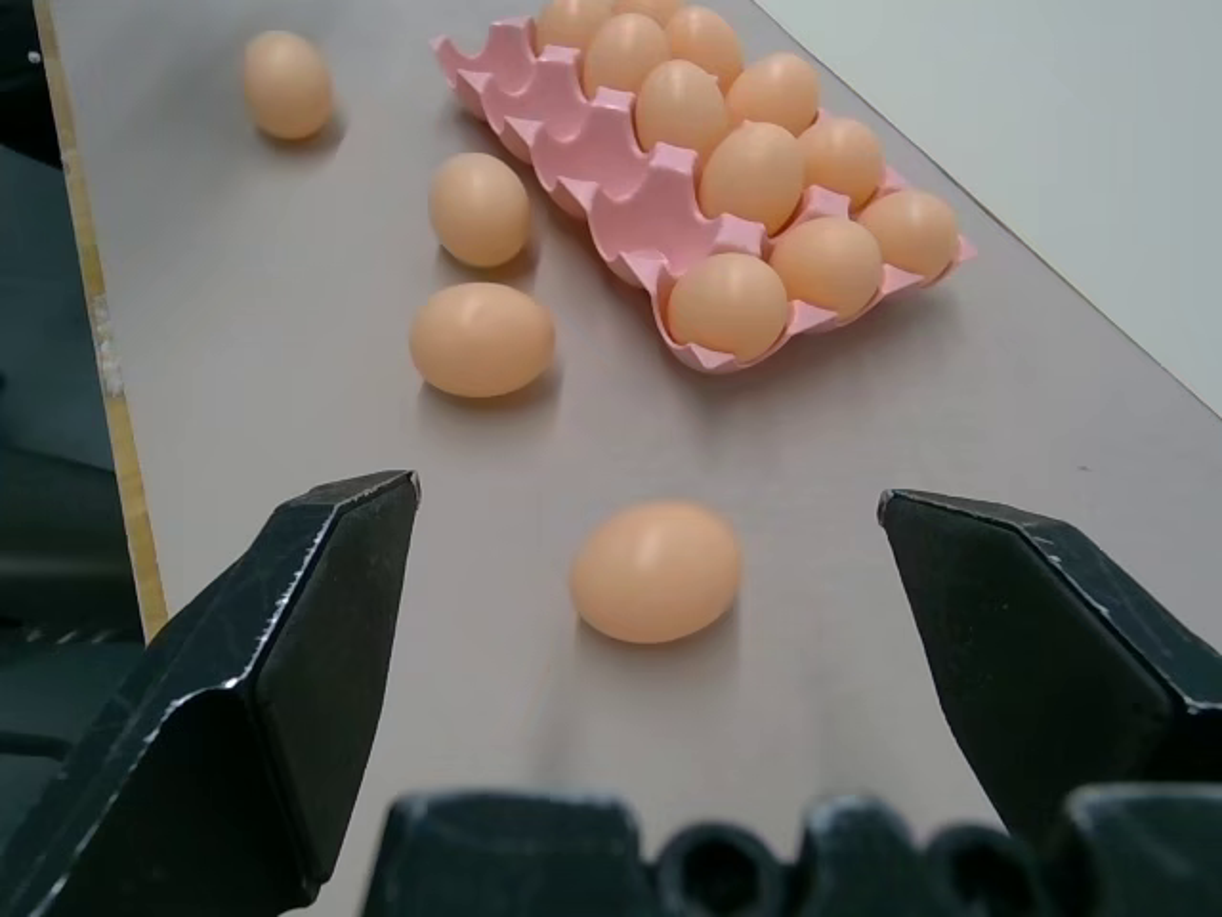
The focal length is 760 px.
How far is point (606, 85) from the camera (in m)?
0.33
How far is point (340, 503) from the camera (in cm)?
7.6
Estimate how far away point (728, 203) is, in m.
0.29
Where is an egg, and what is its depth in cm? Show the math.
Position in the image: (655, 574)
Endpoints: (571, 573), (739, 573)
Apparent size = 739 − 571 = 168 px
True size ≈ 4.4 cm
Depth = focal length × true size ÷ apparent size = 760 × 4.4 ÷ 168 = 19.9 cm
